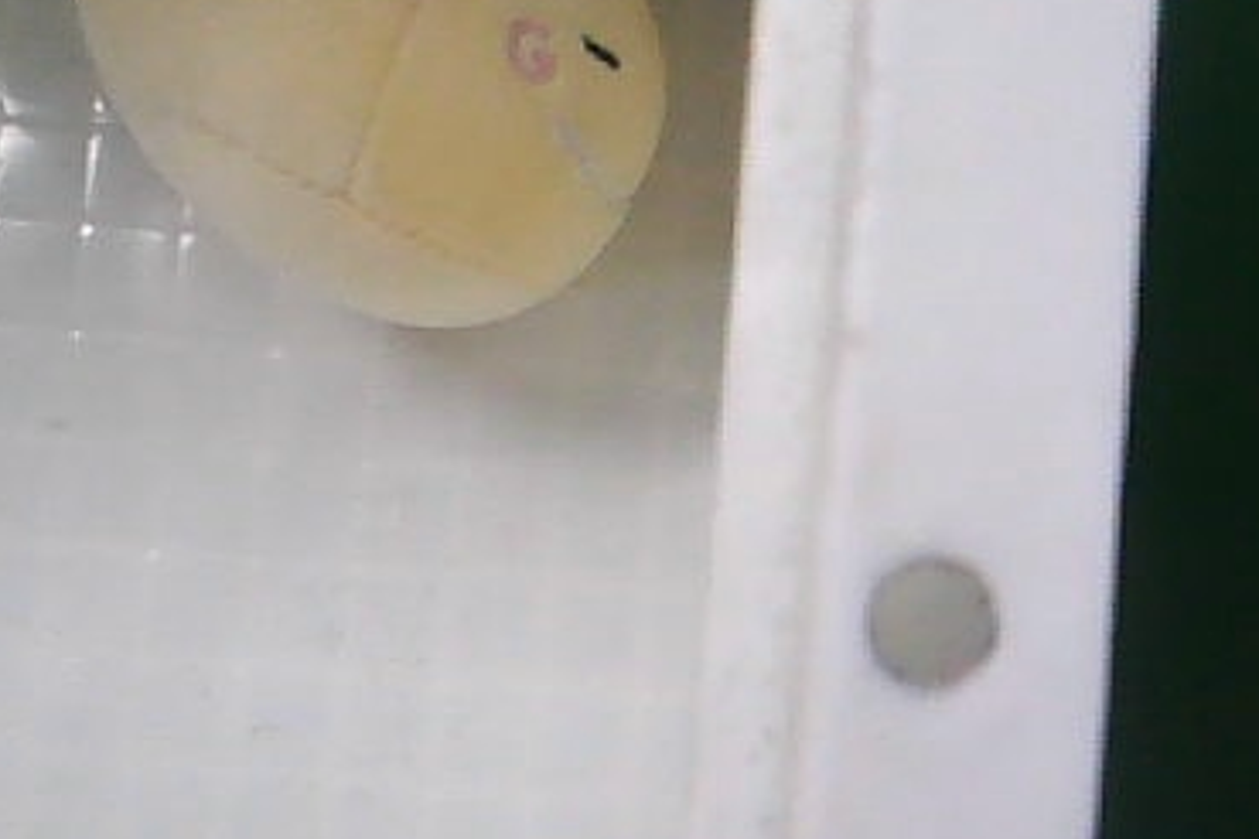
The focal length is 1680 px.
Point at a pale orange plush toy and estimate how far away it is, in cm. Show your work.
Position in the image: (370, 25)
Edges: (93, 56), (660, 56)
Apparent size = 660 − 93 = 567 px
Physical size ≈ 7.8 cm
Distance from the camera = focal length × physical size / apparent size = 1680 × 7.8 / 567 = 23.1 cm
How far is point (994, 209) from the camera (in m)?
0.10
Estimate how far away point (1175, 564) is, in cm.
33.5
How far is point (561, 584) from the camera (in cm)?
28.5
